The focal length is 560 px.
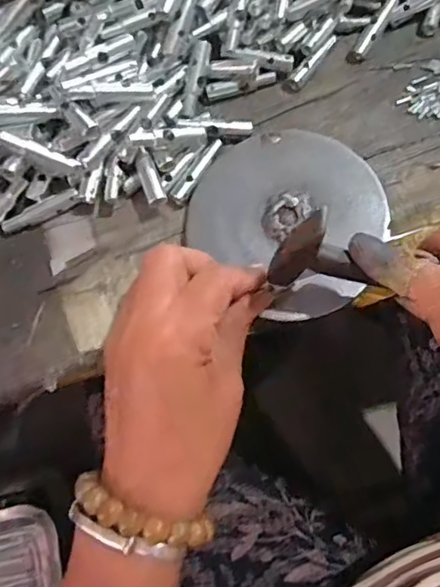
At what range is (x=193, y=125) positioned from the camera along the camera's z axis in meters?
0.368

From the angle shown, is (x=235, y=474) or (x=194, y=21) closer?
(x=194, y=21)

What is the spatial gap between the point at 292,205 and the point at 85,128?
134 millimetres

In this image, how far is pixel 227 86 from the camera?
1.252ft

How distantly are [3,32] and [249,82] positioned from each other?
162 millimetres

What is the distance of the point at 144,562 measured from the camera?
284 mm

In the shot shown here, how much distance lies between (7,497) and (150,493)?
0.481 meters

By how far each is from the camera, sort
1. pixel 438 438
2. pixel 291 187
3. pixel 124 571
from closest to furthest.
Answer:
pixel 124 571 → pixel 291 187 → pixel 438 438

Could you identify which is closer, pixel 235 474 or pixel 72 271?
pixel 72 271

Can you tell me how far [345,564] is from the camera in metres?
0.467

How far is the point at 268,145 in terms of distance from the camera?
366mm

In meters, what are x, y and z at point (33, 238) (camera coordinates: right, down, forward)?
(-0.118, -0.038, 0.383)

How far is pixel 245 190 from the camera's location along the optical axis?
1.175 feet

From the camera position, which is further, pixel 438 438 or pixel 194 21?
pixel 438 438

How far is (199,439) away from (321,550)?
0.240 m

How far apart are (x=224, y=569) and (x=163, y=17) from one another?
0.404 m

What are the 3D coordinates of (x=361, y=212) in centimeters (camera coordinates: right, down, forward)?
(9.1, -5.3, 34.6)

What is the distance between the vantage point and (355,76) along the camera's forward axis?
38.4 centimetres

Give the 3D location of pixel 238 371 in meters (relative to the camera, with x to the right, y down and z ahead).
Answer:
(0.012, 0.041, 0.313)

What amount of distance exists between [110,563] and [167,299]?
124 mm

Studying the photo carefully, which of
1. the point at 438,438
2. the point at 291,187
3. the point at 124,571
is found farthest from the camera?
the point at 438,438

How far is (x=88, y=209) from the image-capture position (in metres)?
0.385

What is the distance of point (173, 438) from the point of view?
0.950 ft
